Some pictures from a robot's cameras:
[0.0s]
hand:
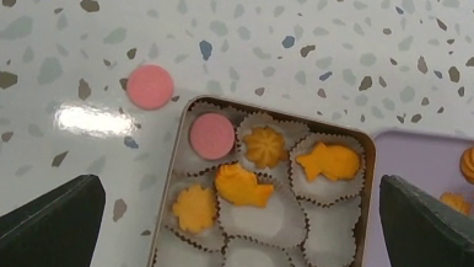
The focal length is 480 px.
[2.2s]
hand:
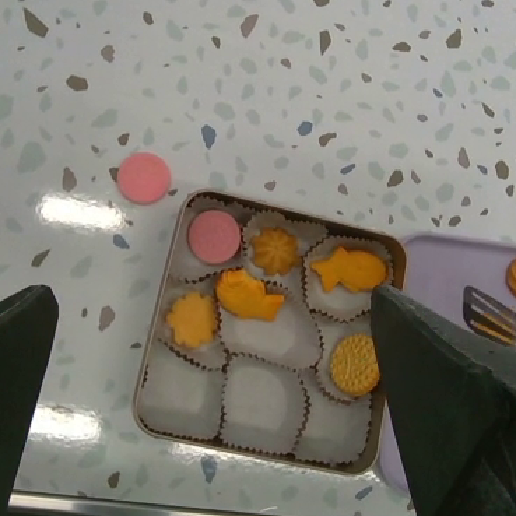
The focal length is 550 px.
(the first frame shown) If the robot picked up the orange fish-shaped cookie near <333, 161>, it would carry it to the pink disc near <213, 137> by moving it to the left in the frame.
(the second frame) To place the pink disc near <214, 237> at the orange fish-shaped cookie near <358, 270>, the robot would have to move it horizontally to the right in the image.
